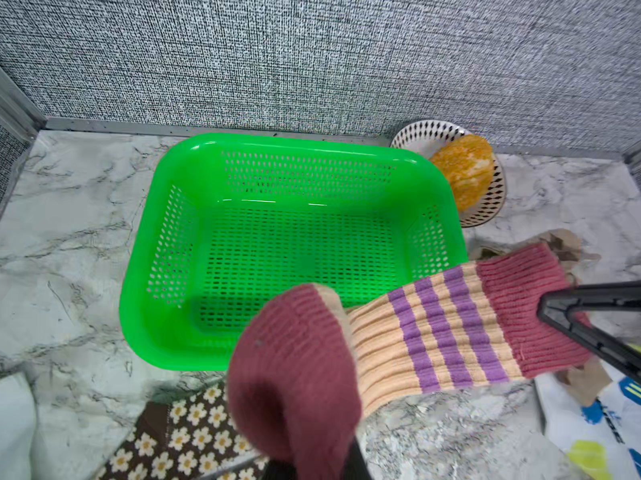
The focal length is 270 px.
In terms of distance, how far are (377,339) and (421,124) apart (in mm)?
429

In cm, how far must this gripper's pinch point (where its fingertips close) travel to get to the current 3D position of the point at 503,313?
15.1

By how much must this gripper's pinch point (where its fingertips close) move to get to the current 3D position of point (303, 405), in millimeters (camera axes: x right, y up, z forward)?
(0, 14, -29)

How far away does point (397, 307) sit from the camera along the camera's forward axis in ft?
0.63

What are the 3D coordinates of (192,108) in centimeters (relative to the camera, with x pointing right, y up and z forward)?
(-22.2, 21.4, 46.0)

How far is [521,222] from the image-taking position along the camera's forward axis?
0.48 meters

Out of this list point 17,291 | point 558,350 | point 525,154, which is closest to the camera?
point 558,350

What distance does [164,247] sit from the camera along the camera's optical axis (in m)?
0.29

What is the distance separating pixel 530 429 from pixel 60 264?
25.52 inches

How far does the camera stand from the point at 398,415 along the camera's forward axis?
0.34m

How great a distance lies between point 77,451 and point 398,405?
1.194ft

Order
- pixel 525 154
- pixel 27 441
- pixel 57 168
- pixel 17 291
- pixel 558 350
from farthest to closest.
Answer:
pixel 525 154 > pixel 57 168 > pixel 17 291 > pixel 27 441 > pixel 558 350

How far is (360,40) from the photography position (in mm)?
404

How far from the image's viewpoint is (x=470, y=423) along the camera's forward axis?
0.35 metres

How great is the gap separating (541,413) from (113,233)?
0.63m

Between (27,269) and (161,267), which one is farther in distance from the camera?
(27,269)

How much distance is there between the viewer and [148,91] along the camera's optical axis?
0.43 meters

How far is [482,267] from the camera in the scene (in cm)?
19.3

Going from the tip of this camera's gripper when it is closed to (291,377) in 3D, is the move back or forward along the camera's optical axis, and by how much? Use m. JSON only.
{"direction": "back", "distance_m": 0.026}

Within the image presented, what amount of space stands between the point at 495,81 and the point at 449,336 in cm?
47.3

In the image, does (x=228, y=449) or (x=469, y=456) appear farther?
(x=469, y=456)

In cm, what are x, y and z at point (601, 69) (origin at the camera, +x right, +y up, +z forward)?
(46.1, 26.5, 46.6)

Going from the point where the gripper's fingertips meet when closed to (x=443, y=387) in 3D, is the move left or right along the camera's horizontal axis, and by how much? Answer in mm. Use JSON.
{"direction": "right", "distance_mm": 82}

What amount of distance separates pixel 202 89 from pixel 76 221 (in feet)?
0.88

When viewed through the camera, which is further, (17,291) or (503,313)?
(17,291)

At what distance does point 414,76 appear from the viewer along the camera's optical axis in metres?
0.45

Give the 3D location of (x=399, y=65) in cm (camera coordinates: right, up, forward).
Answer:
(12.4, 26.1, 43.7)
